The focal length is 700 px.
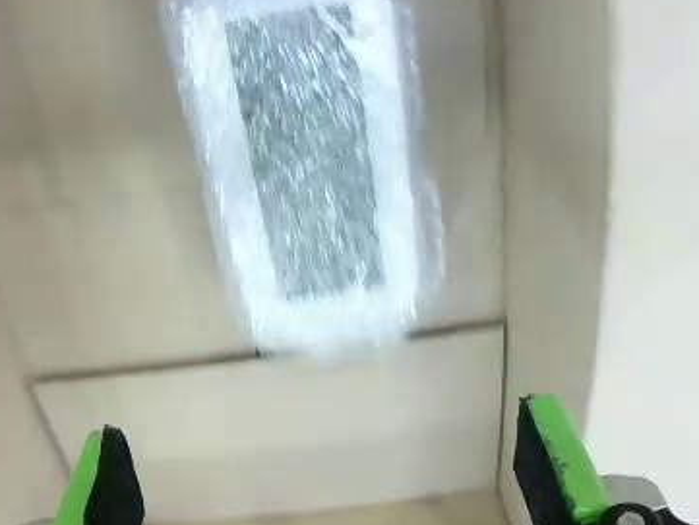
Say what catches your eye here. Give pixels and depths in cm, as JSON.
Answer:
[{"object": "wrapped clock", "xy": [306, 155], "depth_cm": 23.1}, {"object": "cardboard box", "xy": [548, 107], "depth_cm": 24.4}]

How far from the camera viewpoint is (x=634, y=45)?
18.7 centimetres

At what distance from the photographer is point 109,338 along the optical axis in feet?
1.103

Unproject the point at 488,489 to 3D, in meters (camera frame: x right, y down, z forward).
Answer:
(0.087, 0.138, 0.410)

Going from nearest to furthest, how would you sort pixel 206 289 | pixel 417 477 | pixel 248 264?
pixel 248 264 < pixel 206 289 < pixel 417 477

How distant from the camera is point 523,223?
0.965 feet

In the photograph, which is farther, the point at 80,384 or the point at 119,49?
the point at 80,384

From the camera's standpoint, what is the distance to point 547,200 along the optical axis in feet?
0.868

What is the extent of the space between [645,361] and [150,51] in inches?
9.07

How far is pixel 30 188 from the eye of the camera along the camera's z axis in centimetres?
29.4

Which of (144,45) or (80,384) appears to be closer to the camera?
(144,45)

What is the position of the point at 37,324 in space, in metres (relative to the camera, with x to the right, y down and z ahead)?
(-0.155, 0.032, 0.326)

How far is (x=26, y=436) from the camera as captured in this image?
1.091 feet

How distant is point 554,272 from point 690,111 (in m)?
0.090

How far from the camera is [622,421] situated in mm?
263

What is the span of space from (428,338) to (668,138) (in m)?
0.176

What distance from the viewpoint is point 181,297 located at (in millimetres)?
328
